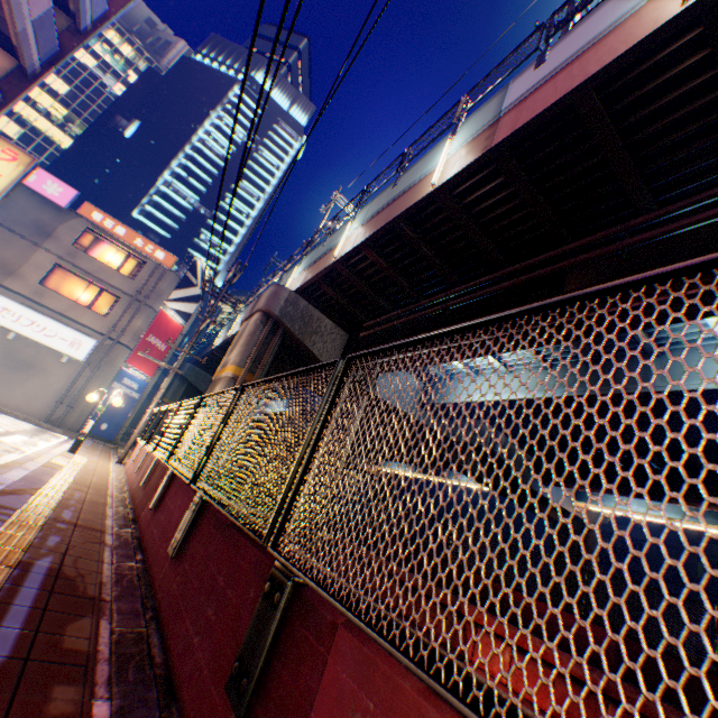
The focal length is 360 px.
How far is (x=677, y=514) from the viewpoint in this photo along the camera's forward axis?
71.9ft

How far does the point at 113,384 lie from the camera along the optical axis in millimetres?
22594

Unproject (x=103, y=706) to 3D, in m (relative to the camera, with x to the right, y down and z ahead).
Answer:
(-1.44, 1.96, 2.02)

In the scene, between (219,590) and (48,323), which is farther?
(48,323)

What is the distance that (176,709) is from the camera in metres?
2.14

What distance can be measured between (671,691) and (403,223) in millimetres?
12869

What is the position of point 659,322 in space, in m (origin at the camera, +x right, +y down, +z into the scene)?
(7.18, -0.87, 8.59)

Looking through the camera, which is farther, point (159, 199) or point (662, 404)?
point (159, 199)

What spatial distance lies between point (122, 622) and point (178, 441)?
308 cm

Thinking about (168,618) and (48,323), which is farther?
(48,323)

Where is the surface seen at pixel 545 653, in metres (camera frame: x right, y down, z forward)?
(4.89, 7.71, 9.40)

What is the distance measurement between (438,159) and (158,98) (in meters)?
63.1

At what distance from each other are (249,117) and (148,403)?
2173 inches

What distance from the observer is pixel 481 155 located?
317 inches

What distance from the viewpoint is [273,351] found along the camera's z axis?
16.0 meters

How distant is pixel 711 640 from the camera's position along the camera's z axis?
2164 centimetres

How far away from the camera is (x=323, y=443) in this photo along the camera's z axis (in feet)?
6.75

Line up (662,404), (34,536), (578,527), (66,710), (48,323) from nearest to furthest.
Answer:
(66,710) < (34,536) < (662,404) < (48,323) < (578,527)

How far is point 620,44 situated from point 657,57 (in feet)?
2.08

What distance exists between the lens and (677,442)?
16.6 metres

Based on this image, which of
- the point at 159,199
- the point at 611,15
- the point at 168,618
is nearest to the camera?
the point at 168,618

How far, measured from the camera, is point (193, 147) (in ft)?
181

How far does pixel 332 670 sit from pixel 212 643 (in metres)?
1.27
